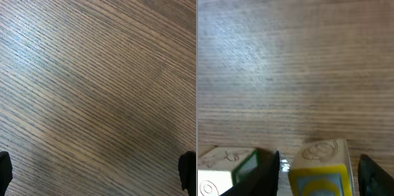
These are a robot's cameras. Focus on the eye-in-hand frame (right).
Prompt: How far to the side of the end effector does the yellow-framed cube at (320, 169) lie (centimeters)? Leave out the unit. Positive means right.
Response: +0.1

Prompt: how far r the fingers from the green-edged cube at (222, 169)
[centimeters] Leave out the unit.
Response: 5.1

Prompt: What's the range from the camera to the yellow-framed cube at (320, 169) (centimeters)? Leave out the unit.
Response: 7.4

